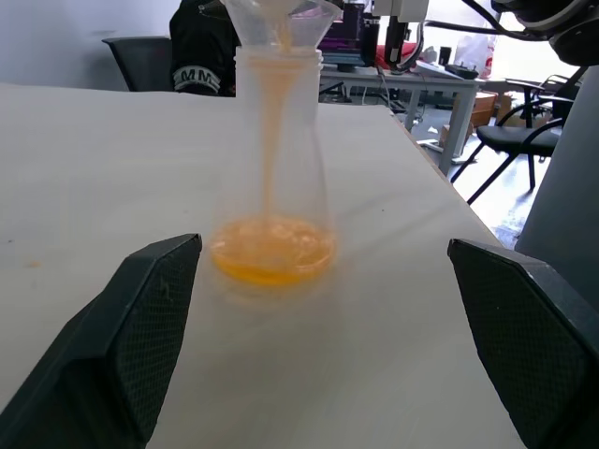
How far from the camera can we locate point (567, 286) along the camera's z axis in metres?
0.068

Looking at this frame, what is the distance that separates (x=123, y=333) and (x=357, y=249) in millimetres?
232

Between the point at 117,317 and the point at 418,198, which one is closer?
the point at 117,317

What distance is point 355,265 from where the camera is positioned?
0.858 ft

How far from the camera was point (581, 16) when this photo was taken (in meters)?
0.318

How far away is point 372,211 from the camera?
1.118ft

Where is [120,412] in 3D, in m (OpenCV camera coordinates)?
(-0.030, 0.031, 0.060)

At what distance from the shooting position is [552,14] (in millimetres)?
324

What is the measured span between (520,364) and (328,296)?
0.529 feet

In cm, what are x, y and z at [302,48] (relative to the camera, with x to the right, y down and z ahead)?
(0.1, -8.6, 17.9)

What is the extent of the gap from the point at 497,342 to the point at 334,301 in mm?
150

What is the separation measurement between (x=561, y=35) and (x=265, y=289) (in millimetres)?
351

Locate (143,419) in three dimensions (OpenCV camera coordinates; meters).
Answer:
(-0.028, 0.035, 0.066)

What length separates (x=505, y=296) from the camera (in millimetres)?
76

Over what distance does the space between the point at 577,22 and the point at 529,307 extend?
37.7cm

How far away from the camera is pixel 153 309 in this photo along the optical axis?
0.226ft

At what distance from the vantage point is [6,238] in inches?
10.52

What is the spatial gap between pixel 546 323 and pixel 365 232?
0.241 metres

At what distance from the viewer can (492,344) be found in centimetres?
8.1
